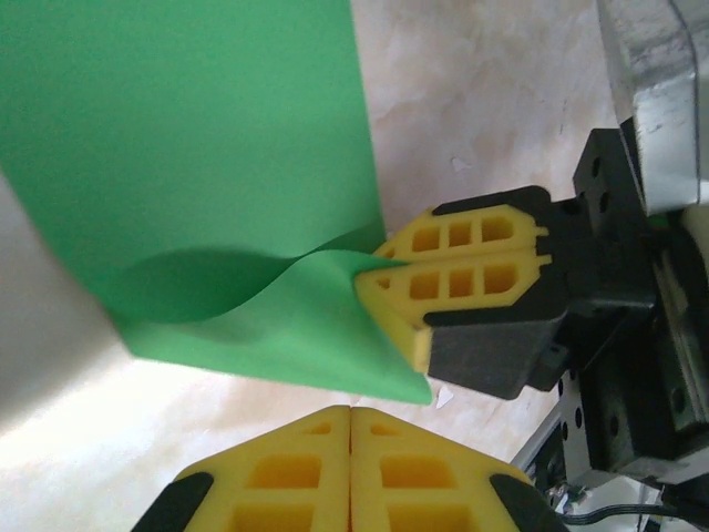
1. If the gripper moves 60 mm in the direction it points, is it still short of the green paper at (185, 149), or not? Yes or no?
No.
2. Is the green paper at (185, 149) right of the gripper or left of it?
Left.
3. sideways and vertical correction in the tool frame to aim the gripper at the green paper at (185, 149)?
Left: 43 mm and up: 51 mm.
